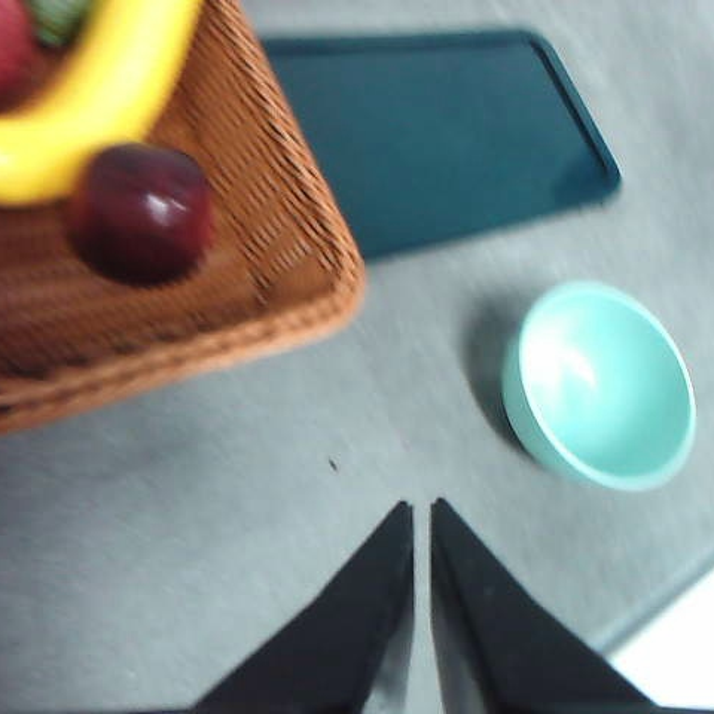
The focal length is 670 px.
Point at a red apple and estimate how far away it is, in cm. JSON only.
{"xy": [142, 201], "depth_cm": 28.8}
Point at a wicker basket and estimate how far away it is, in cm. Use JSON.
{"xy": [46, 341], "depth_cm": 30.9}
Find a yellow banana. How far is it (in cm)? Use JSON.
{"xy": [20, 156], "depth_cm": 29.1}
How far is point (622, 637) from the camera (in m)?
0.39
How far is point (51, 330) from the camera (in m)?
0.31
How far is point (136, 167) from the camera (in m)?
0.29
